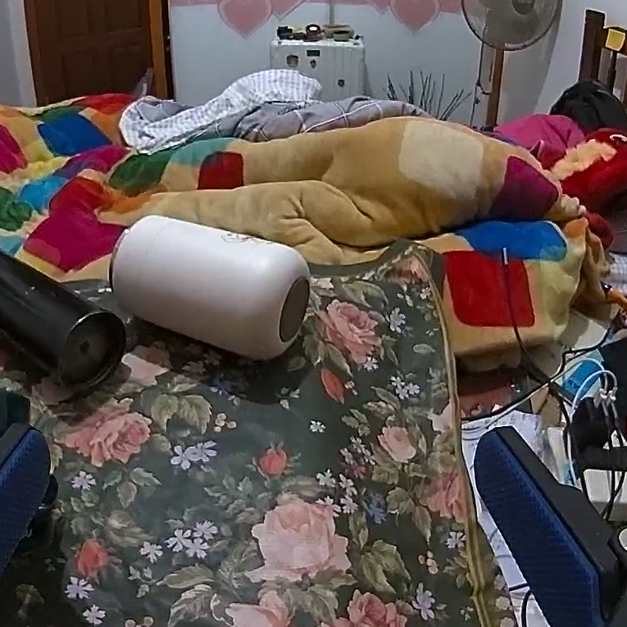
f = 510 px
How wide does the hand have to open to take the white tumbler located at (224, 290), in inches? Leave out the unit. 3.1
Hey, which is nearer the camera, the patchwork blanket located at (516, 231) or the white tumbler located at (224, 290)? white tumbler
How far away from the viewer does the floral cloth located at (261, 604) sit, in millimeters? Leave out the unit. 227
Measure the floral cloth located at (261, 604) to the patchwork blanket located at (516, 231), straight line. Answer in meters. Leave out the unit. 0.592
